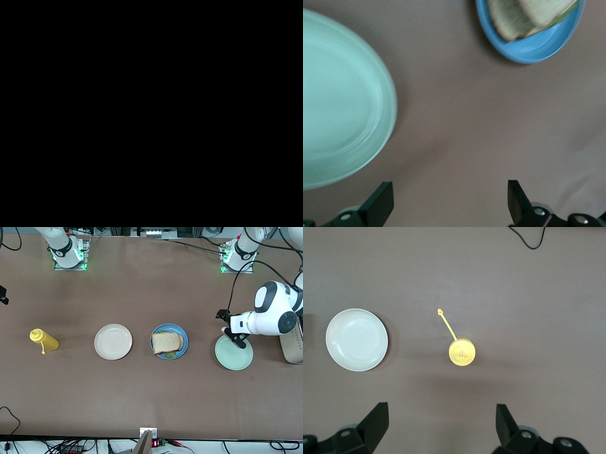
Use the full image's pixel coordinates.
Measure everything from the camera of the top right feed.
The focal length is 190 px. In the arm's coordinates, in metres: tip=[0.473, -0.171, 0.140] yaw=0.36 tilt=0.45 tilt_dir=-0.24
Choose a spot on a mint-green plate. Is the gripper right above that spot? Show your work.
Mint-green plate: at (337, 100)
Going straight down, the gripper lands at: (420, 123)
Error right in the image ~ -0.097 m
Error up in the image ~ 0.051 m
Image right, in the arm's axes = (cos(yaw), sin(yaw)) = (cos(0.36), sin(0.36)) = (0.936, 0.352)
Image up, in the arm's axes = (-sin(yaw), cos(yaw)) = (-0.352, 0.936)
Move = error right * image right + error up * image up = -0.097 * (0.936, 0.352) + 0.051 * (-0.352, 0.936) = (-0.109, 0.014) m
New position = tip + move = (0.473, -0.171) + (-0.109, 0.014) = (0.364, -0.157) m
Length of the move = sqrt((-0.109)**2 + 0.014**2) = 0.110 m
Lined up (within 0.02 m)? 0.110 >= 0.02, so no
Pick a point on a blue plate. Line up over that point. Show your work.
Blue plate: at (542, 46)
Going straight down, the gripper lands at: (420, 123)
Error right in the image ~ 0.216 m
Error up in the image ~ 0.106 m
Image right, in the arm's axes = (cos(yaw), sin(yaw)) = (cos(0.36), sin(0.36)) = (0.936, 0.352)
Image up, in the arm's axes = (-sin(yaw), cos(yaw)) = (-0.352, 0.936)
Move = error right * image right + error up * image up = 0.216 * (0.936, 0.352) + 0.106 * (-0.352, 0.936) = (0.165, 0.175) m
New position = tip + move = (0.473, -0.171) + (0.165, 0.175) = (0.638, 0.004) m
Length of the move = sqrt(0.165**2 + 0.175**2) = 0.241 m
Already lined up (within 0.02 m)? 0.241 >= 0.02, so no
